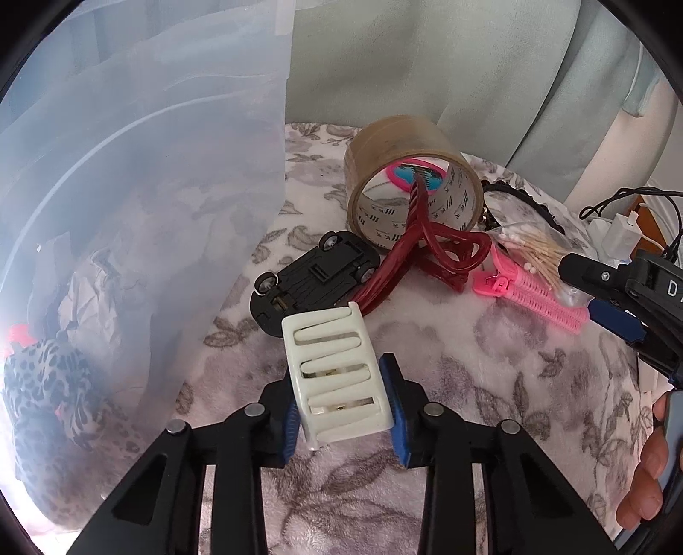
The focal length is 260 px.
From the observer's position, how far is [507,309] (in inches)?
6.22

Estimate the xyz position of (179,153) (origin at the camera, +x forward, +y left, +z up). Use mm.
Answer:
(70, 56, 49)

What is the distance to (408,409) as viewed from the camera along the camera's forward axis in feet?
0.257

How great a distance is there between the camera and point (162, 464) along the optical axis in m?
0.051

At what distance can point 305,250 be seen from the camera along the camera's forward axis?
17.5cm

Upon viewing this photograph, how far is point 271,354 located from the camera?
13.4 cm

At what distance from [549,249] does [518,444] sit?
0.407ft

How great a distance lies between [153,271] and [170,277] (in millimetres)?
12

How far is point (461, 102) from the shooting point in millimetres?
202

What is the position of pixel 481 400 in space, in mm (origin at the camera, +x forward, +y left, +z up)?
(123, -80, -60)

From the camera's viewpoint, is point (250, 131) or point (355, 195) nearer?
point (250, 131)

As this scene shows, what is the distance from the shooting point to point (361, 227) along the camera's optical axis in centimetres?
16.2

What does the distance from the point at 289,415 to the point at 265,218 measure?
138 millimetres

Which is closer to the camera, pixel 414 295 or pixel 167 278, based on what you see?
pixel 167 278

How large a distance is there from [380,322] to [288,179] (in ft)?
0.518

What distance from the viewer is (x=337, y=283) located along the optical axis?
0.443 ft

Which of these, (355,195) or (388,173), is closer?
(355,195)

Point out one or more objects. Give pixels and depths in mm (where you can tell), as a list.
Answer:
- black toy car (316, 278): 136 mm
- brown tape roll (397, 137): 124 mm
- translucent container (128, 171)
- white slotted hair clip (337, 376): 88 mm
